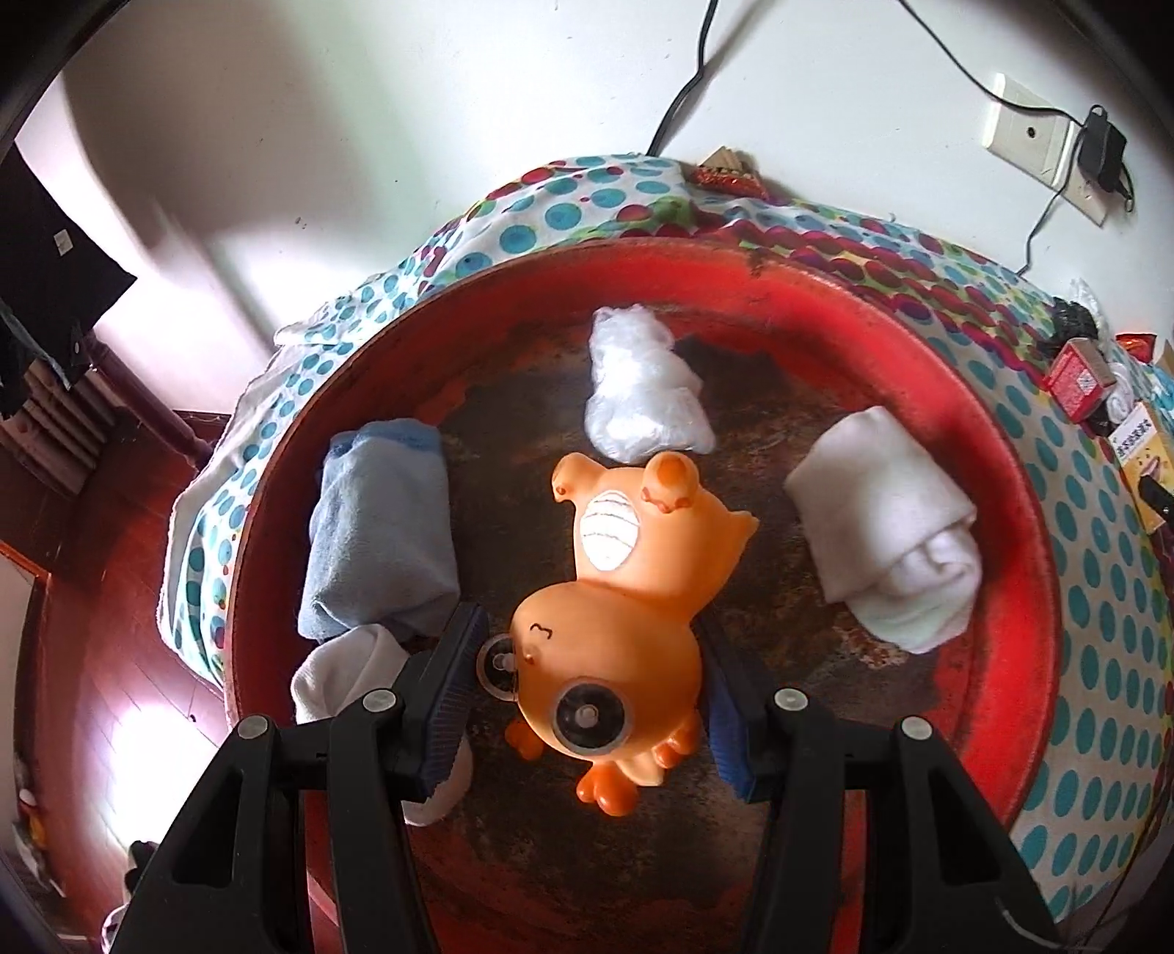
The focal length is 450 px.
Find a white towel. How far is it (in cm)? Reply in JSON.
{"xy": [886, 518], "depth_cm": 11.7}
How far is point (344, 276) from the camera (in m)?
0.50
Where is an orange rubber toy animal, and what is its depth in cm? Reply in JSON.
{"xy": [605, 664], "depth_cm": 8.6}
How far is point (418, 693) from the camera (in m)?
0.08
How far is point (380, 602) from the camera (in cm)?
12.9
